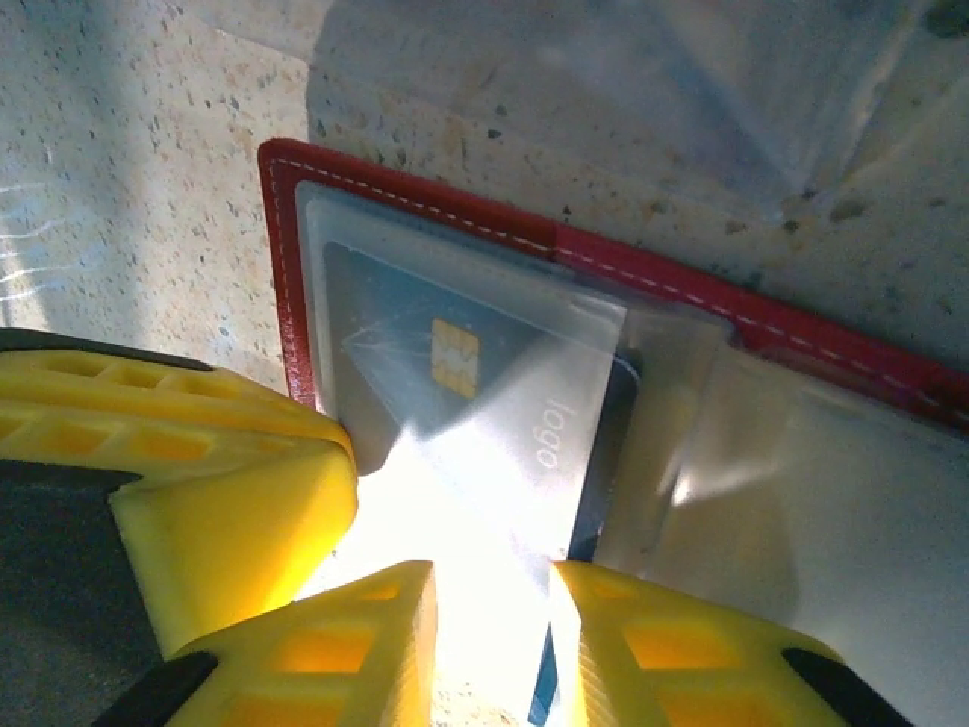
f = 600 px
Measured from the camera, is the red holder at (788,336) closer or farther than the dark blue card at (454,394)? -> closer
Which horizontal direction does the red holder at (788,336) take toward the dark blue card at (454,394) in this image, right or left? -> left
